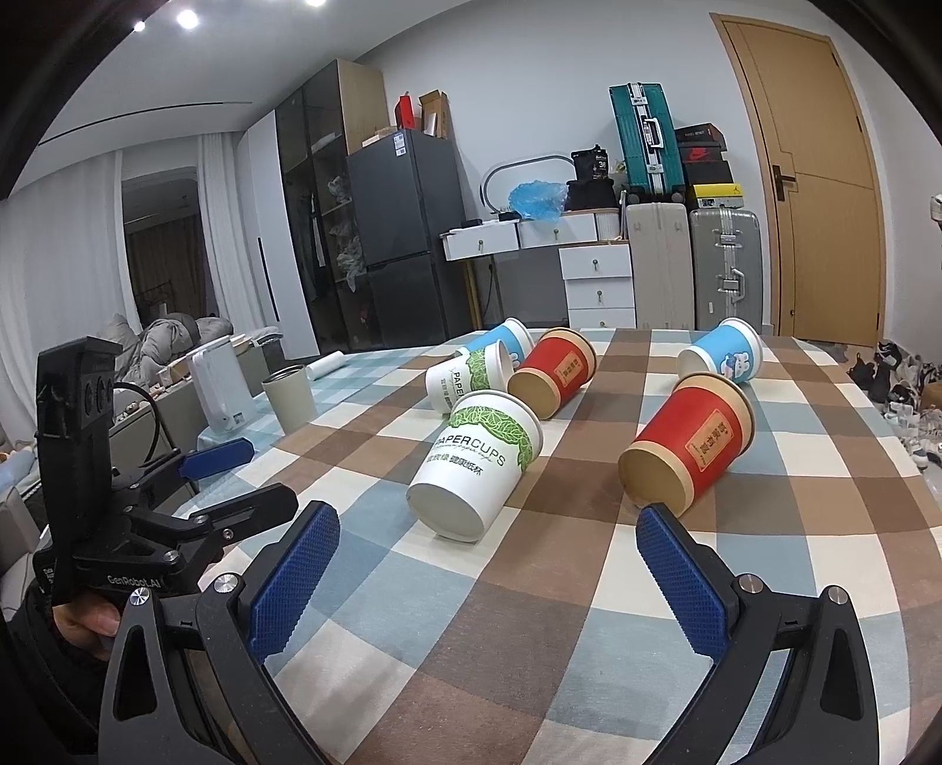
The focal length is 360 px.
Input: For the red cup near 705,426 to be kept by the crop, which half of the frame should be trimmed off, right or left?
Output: left
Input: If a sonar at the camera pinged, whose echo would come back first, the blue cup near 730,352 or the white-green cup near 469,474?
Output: the white-green cup
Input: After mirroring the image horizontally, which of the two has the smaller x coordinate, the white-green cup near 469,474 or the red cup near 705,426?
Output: the red cup
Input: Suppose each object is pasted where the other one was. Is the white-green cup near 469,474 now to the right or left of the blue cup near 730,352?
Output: right
